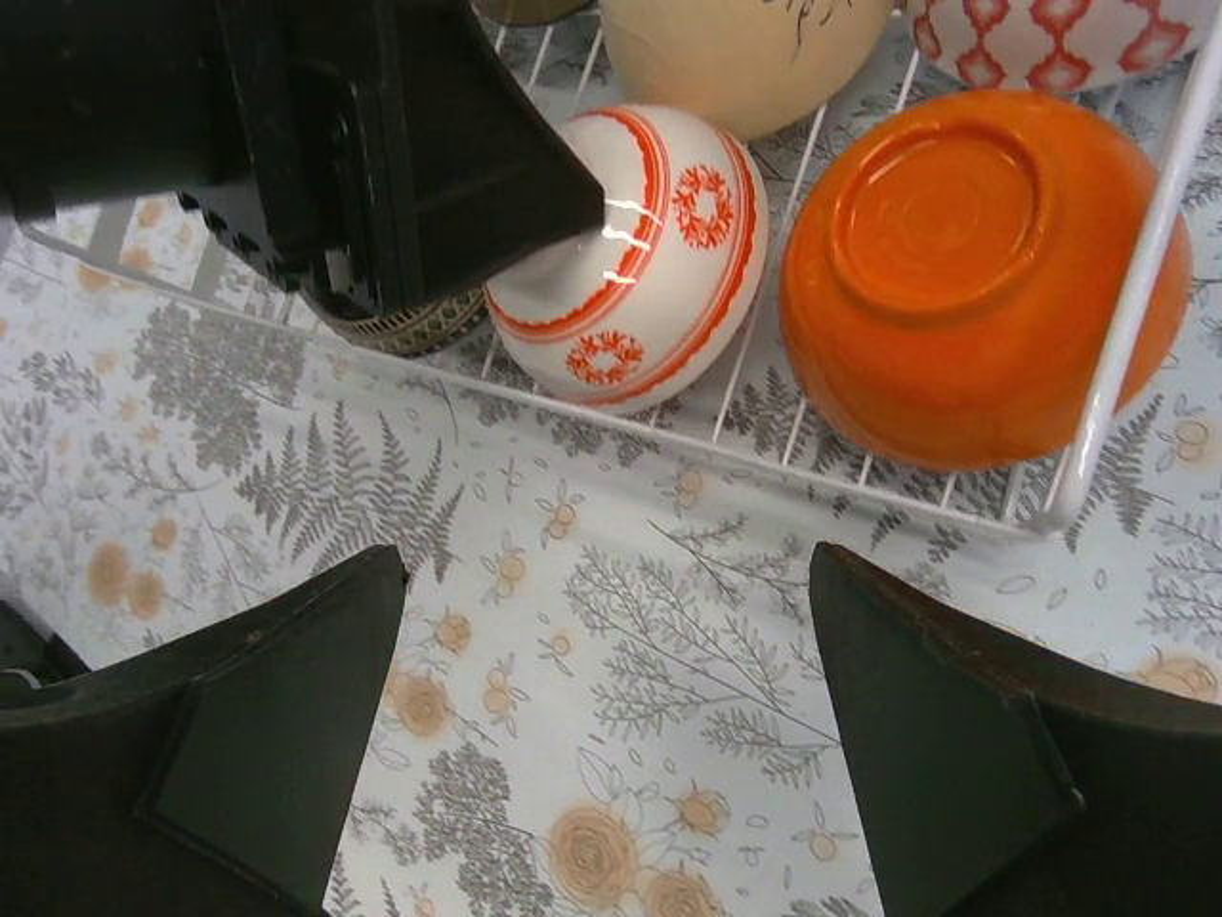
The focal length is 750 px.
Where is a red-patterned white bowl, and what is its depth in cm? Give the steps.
Position in the image: (617, 316)
Endpoints: (570, 400), (699, 121)
Span in the image = √((699 − 570)² + (400 − 121)²) = 307 px
Real span ≈ 10.1 cm
Distance from the camera = focal length × real span / span in the image = 750 × 10.1 / 307 = 24.7 cm
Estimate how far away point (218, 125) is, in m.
0.151
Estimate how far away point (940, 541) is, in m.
0.278
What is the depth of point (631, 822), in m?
0.311
